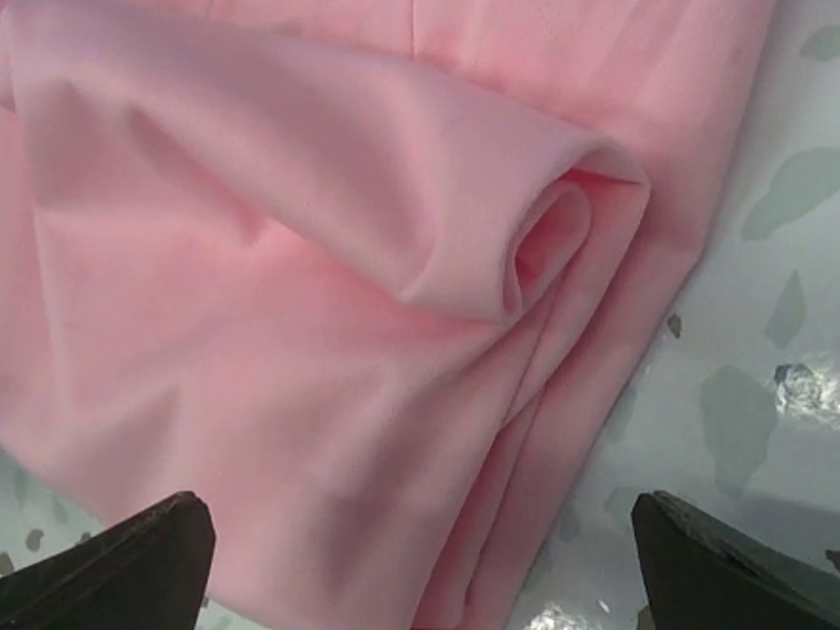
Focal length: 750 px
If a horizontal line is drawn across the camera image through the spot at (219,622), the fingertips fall above it.
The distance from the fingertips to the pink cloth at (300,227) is 6.7 cm.
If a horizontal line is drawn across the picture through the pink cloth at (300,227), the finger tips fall below it.
